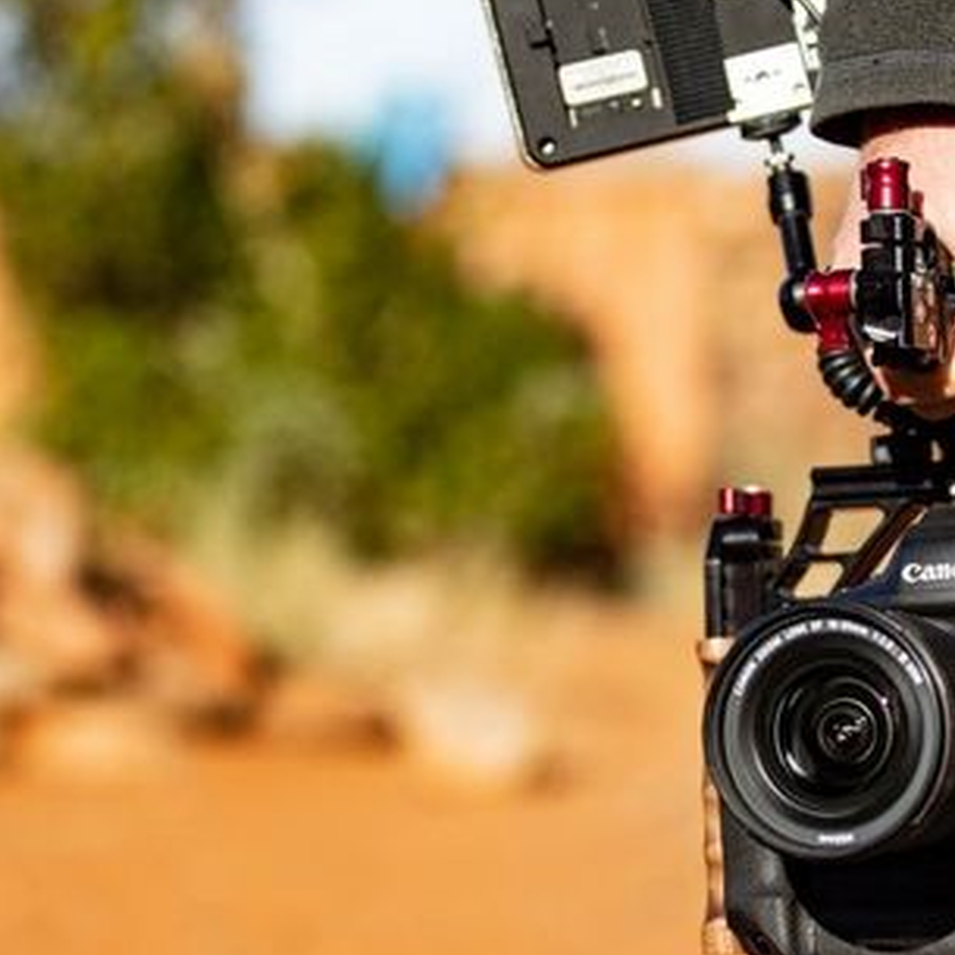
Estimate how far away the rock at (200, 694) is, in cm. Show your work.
Endpoints: (142, 678), (269, 678)
Actual span ≈ 36.3 cm
Apparent span = 269 − 142 = 127 px
Focal length ≈ 3030 px
Depth = focal length × actual span ÷ apparent span = 3030 × 36.3 ÷ 127 = 866.1 cm
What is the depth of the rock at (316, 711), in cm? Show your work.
Endpoints: (257, 712), (396, 730)
Actual span ≈ 40.5 cm
Apparent span = √((396 − 257)² + (730 − 712)²) = 140 px
Depth = focal length × actual span ÷ apparent span = 3030 × 40.5 ÷ 140 = 876.5 cm
